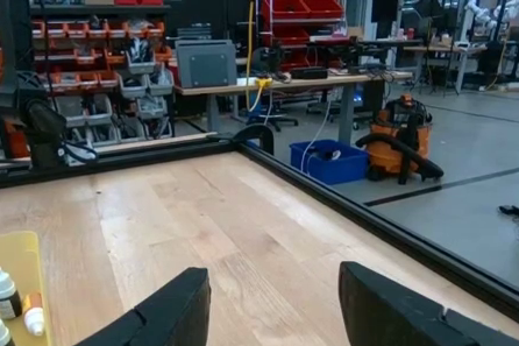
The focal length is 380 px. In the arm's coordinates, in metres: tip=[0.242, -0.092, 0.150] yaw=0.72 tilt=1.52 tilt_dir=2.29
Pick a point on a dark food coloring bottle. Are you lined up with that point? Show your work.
Dark food coloring bottle: at (6, 292)
Going straight down, the gripper lands: below the image
Offset right in the image ~ -0.209 m
Offset up in the image ~ 0.166 m
Image right, in the arm's axes = (cos(yaw), sin(yaw)) = (cos(0.72), sin(0.72)) = (0.752, 0.659)
Image up, in the arm's axes = (-sin(yaw), cos(yaw)) = (-0.659, 0.752)
Move = offset right * image right + offset up * image up = -0.209 * (0.752, 0.659) + 0.166 * (-0.659, 0.752) = (-0.267, -0.013) m
Target = tip + move = (0.242, -0.092) + (-0.267, -0.013) = (-0.025, -0.105) m
Length of the move = sqrt((-0.267)**2 + (-0.013)**2) = 0.267 m
Lined up (within 0.02 m)? 0.267 >= 0.02, so no
